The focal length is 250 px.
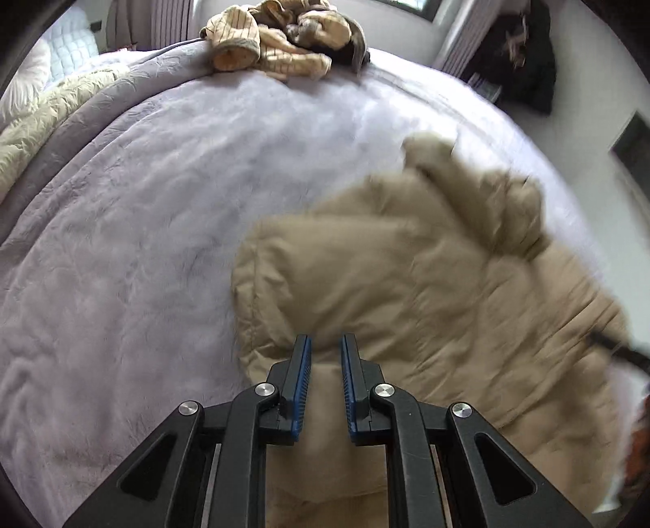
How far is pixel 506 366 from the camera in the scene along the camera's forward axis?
0.487 ft

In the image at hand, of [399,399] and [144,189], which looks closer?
[399,399]

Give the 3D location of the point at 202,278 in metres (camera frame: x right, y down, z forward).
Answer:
(-0.092, 0.001, 0.170)

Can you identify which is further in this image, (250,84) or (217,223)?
(250,84)

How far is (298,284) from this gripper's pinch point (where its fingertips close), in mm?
34

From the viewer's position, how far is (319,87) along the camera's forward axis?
39.5cm

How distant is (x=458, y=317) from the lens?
149 mm

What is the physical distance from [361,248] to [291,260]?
4.2cm

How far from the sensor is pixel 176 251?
0.578 ft

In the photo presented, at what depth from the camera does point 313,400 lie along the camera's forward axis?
0.369 ft

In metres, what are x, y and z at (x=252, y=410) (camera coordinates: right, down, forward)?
(-0.022, 0.039, 0.063)

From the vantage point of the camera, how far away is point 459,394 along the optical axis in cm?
13.0

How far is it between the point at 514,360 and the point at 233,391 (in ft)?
0.69

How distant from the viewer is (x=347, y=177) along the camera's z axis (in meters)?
0.26

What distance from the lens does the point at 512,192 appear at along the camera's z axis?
0.24 meters

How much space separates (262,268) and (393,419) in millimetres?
102

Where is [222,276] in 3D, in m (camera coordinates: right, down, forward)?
(-0.077, -0.001, 0.173)

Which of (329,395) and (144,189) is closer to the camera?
(329,395)

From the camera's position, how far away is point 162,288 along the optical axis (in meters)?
0.16

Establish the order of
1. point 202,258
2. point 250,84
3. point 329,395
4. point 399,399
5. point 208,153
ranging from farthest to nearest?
point 250,84, point 208,153, point 202,258, point 329,395, point 399,399

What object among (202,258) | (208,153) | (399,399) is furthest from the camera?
(208,153)

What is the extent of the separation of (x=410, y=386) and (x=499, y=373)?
85 millimetres

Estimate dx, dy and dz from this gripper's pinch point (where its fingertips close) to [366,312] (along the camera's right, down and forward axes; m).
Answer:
(0.022, -0.016, 0.004)

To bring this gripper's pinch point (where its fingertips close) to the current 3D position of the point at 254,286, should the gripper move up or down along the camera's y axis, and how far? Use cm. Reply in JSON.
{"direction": "up", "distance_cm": 3.0}

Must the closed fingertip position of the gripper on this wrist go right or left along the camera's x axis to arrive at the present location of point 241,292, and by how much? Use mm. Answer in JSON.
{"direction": "left", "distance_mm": 46}

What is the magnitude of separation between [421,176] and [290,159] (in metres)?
0.14

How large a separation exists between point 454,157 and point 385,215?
0.12 m
